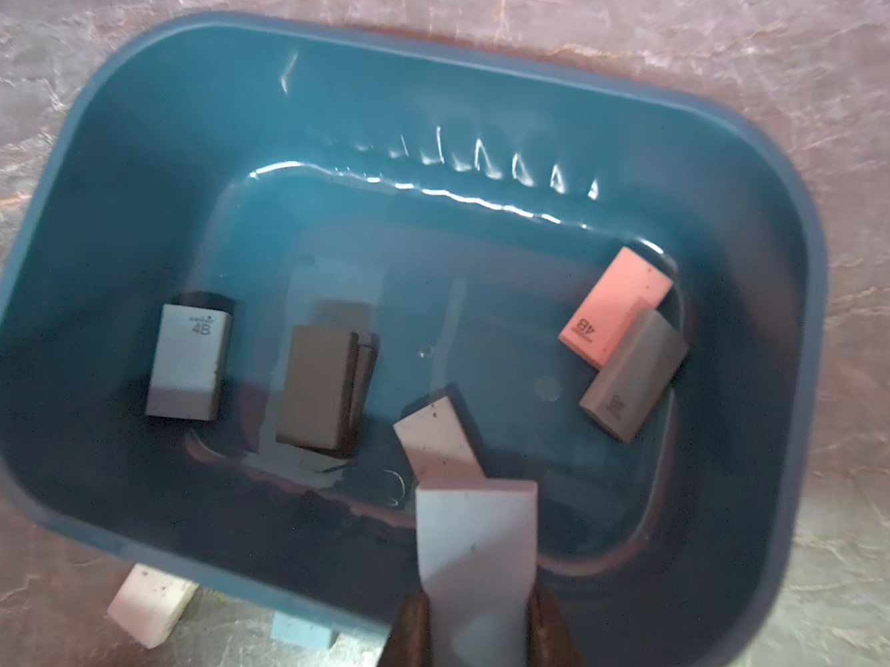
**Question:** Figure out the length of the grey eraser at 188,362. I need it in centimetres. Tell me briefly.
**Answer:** Somewhere around 4.4 centimetres.

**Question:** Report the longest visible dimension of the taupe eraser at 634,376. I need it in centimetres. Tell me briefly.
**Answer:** Roughly 4.6 centimetres.

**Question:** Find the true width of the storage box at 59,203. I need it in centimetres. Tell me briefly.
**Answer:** 16.5 centimetres, roughly.

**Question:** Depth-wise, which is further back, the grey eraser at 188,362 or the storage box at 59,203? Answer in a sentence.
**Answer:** The grey eraser is further.

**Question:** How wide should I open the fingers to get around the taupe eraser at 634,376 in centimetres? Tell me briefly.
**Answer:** Maybe 2.5 centimetres.

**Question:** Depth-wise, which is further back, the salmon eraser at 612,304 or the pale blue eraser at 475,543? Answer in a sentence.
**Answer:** That's the salmon eraser.

